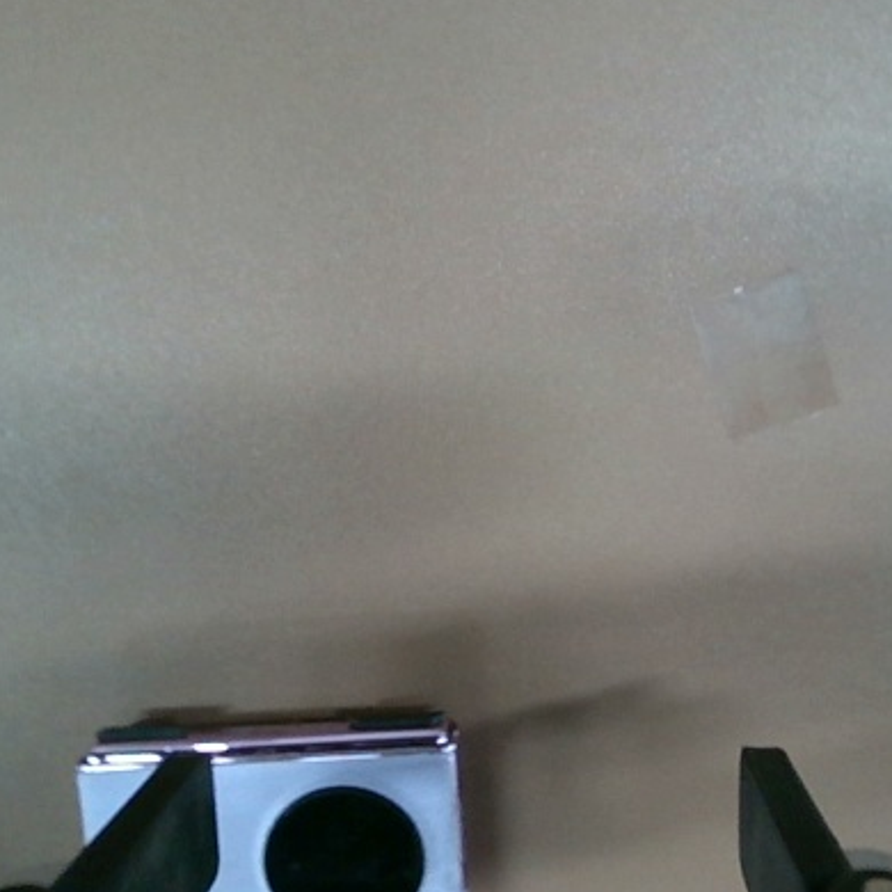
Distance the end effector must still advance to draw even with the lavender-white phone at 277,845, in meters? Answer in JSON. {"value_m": 0.009}
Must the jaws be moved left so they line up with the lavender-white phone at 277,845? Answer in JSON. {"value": true}
